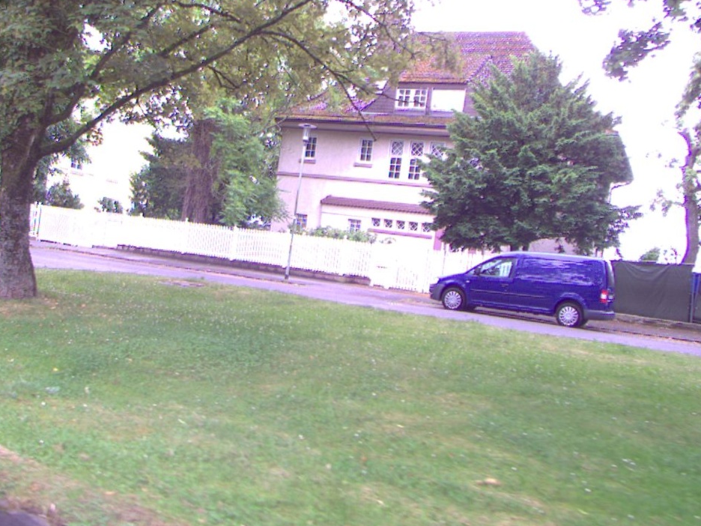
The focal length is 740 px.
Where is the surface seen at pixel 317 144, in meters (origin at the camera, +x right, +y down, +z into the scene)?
(-1.65, -5.48, 35.85)

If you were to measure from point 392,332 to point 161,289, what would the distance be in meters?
4.98

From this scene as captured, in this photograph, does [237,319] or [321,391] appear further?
[237,319]

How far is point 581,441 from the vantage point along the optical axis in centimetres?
622

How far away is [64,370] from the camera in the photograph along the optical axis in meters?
7.13

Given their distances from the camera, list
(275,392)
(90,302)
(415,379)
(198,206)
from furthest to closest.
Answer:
(198,206)
(90,302)
(415,379)
(275,392)

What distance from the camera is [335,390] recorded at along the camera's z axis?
24.6ft

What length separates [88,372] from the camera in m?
7.14

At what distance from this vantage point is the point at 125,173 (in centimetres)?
5250

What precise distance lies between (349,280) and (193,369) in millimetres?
19313

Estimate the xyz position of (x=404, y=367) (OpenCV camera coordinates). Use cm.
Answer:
(64, 122, 905)

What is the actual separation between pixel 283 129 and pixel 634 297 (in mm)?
19380

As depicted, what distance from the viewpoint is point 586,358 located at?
1102 cm

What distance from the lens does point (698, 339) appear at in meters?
20.0

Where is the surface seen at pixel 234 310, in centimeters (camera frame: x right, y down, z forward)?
(-200, 79, 1258)

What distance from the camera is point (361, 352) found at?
9.73 metres

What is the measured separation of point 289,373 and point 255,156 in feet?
75.3

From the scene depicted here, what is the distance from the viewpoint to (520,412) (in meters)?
7.10

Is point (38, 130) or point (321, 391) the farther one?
point (38, 130)

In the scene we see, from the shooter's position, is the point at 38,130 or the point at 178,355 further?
the point at 38,130

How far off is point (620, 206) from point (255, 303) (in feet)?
57.8

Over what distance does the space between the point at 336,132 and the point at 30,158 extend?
86.1 feet

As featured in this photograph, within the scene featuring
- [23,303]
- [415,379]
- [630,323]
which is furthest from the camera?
[630,323]
